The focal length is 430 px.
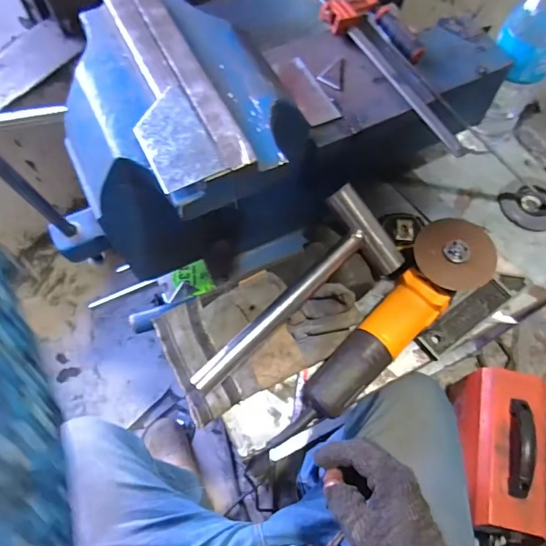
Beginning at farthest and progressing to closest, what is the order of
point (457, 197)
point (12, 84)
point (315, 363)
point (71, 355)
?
point (71, 355) > point (12, 84) > point (457, 197) > point (315, 363)

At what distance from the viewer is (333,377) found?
0.48 metres

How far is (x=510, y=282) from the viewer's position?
1.924 ft

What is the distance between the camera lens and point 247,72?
1.392ft

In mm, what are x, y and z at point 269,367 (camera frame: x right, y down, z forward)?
(-4, 119, 532)

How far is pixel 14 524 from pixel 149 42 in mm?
398

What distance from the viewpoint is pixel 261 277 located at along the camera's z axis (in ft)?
1.79

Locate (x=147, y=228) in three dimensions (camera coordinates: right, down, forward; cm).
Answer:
(-12.9, -4.4, 45.7)

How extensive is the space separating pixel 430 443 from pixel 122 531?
389mm

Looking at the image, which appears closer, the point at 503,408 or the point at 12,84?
the point at 503,408

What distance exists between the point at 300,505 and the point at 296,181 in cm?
39.7

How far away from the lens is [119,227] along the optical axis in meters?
0.45

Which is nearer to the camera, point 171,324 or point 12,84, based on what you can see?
point 171,324

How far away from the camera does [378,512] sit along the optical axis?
351 millimetres

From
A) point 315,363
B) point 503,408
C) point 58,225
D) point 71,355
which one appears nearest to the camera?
point 58,225

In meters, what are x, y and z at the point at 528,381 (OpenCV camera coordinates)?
(0.509, 0.219, 0.841)

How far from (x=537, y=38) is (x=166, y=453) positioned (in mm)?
969

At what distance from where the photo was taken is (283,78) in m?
0.51

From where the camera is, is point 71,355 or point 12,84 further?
point 71,355

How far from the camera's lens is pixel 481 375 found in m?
0.90

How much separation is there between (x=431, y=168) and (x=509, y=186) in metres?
0.12

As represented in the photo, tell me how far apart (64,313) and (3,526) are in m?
0.97

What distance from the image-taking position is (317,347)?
533 millimetres
